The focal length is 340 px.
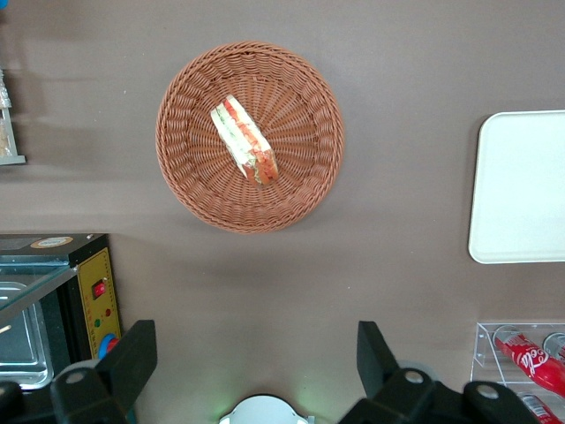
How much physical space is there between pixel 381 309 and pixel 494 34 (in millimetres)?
503

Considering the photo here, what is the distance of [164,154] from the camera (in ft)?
1.76

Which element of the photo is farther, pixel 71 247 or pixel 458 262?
pixel 458 262

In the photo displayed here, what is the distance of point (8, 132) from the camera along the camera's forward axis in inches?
22.58

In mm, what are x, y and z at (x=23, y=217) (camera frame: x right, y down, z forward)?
(-484, 2, 630)

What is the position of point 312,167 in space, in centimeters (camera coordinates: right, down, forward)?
(4.6, -8.3, 57.8)

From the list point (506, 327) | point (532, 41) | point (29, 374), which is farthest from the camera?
point (506, 327)

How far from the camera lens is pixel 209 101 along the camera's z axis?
0.56m

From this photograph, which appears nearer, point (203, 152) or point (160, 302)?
point (203, 152)

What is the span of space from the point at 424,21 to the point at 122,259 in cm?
66.3

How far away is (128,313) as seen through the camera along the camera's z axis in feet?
2.20

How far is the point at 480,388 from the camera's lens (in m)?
0.10

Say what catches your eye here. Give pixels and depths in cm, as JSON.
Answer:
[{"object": "tray", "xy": [521, 185], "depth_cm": 59.2}, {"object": "basket", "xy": [300, 115], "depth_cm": 56.3}, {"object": "sandwich", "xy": [245, 140], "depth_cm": 48.2}]

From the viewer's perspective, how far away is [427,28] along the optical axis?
0.54 meters

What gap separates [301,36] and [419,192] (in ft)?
1.08

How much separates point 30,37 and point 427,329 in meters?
0.87

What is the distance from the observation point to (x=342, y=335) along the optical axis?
2.208 feet

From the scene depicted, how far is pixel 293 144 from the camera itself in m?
0.57
